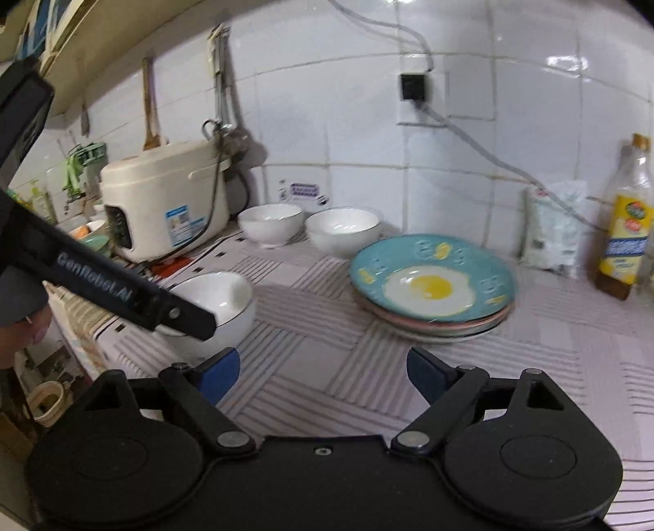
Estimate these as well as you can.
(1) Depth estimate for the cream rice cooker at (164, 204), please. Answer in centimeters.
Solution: Depth: 46.6 centimeters.
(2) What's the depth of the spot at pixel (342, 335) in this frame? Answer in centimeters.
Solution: The depth is 33.3 centimeters.
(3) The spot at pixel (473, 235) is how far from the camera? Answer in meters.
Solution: Its depth is about 0.490 meters.
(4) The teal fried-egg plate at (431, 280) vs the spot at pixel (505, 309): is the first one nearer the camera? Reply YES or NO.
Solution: NO
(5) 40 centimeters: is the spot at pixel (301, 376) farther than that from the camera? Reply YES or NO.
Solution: NO
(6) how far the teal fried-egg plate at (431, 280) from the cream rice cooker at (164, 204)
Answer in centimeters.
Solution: Around 44.3 centimeters.
